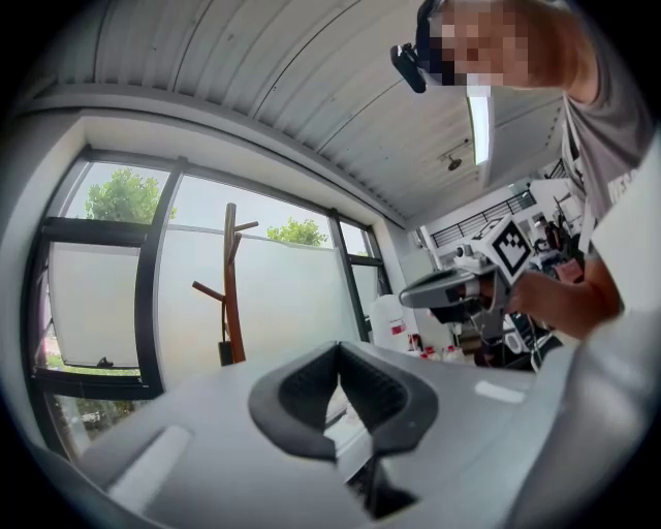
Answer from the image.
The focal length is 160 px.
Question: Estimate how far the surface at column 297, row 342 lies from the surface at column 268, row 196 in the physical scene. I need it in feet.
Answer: 5 feet or so.

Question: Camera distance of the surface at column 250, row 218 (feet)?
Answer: It's about 4 feet away.

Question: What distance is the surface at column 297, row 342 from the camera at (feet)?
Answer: Somewhere near 4 feet.

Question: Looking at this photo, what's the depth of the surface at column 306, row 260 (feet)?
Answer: Roughly 5 feet.

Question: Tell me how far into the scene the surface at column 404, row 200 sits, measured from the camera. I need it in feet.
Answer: Close to 9 feet.

